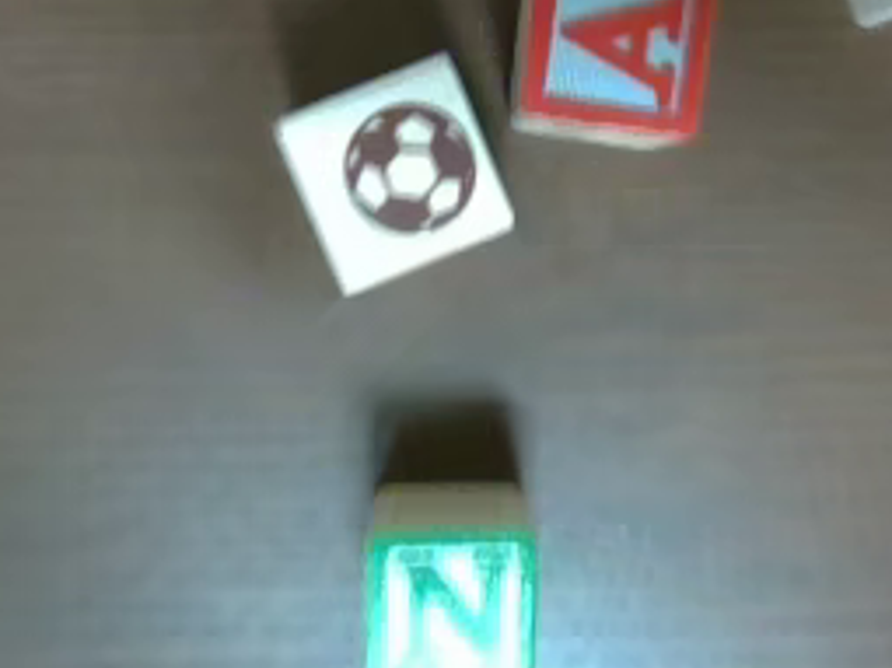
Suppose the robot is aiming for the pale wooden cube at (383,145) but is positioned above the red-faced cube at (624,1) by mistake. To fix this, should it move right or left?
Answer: Left
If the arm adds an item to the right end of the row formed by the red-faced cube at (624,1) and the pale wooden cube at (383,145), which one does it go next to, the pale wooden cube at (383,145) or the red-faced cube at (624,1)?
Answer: The red-faced cube
